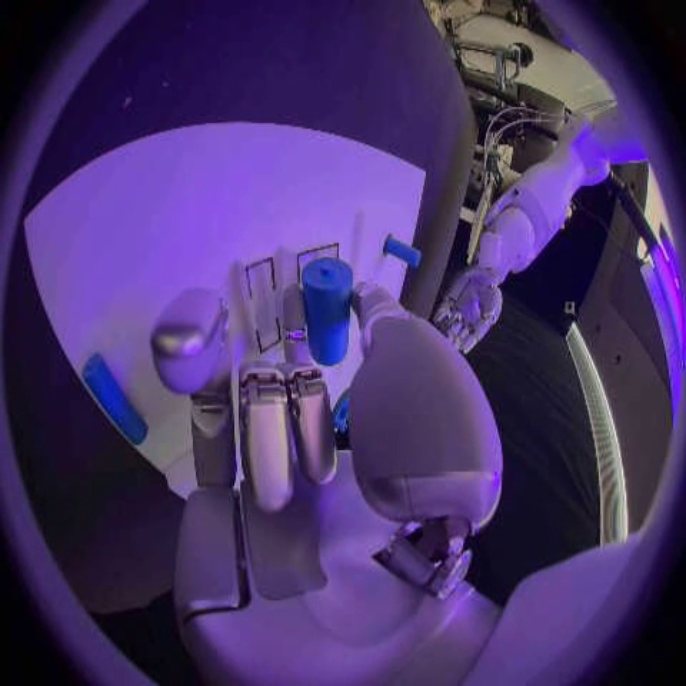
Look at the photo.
Say which is more distant from the camera: pixel (353, 366) or pixel (256, 202). -> Pixel (353, 366), it's more distant.
From the camera, how far is pixel (355, 232) in centimetres? -> Depth: 17.6 cm.
How much extra depth does pixel (398, 247) have over pixel (236, 185) in centimetres? -> I'd say 12.3 cm.
Guess how far pixel (266, 206) is from the lens. Report lengths in centimetres. -> About 10.5 cm from the camera.
i need the depth for pixel (282, 250)
Report lengths in centimetres. -> Maybe 12.8 cm.
Can you measure pixel (355, 232) to pixel (256, 202) in centimetres? -> approx 10.2 cm
